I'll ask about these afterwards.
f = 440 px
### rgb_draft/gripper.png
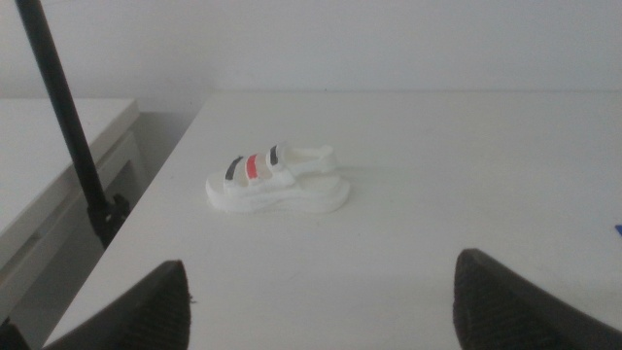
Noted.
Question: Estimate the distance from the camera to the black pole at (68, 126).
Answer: 17.0 in

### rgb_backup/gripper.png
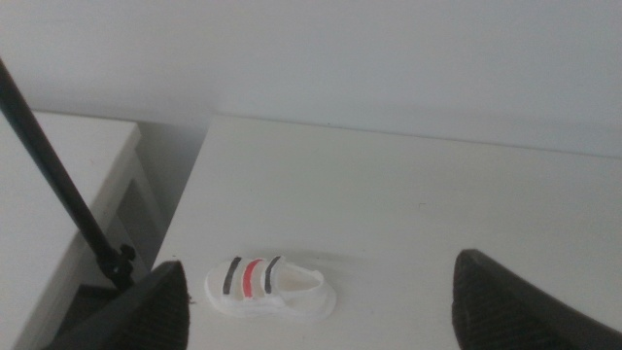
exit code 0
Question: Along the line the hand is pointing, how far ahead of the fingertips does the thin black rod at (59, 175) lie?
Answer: 10.8 in

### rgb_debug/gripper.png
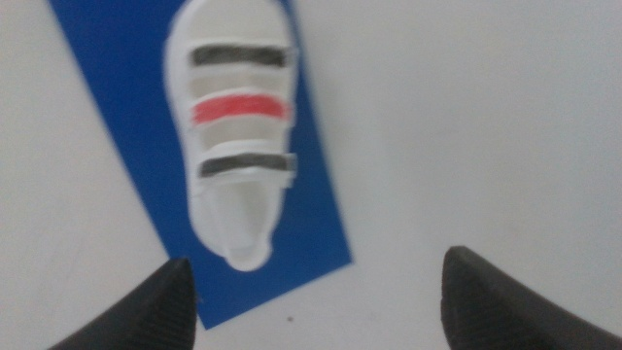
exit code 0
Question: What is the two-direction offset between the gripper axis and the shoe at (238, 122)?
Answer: 1.4 in left; 0.9 in up

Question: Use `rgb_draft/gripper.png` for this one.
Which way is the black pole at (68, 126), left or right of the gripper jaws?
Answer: Left

